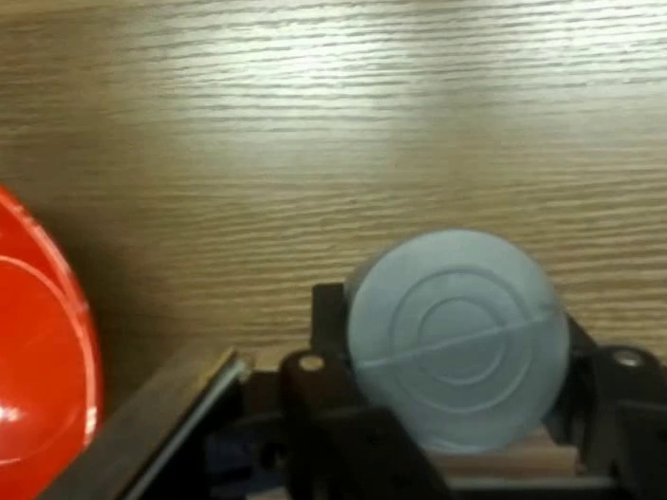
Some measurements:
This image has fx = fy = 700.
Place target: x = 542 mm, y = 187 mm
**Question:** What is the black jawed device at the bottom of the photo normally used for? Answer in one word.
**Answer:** Gripping

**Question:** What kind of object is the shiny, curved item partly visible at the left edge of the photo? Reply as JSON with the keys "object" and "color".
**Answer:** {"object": "bowl", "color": "red"}

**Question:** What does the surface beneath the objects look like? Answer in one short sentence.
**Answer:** It is a brown surface with a wood-grain pattern.

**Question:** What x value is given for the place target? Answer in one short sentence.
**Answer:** The place target's x value is 542 mm.

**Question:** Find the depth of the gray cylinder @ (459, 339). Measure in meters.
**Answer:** It's 0.136 meters away.

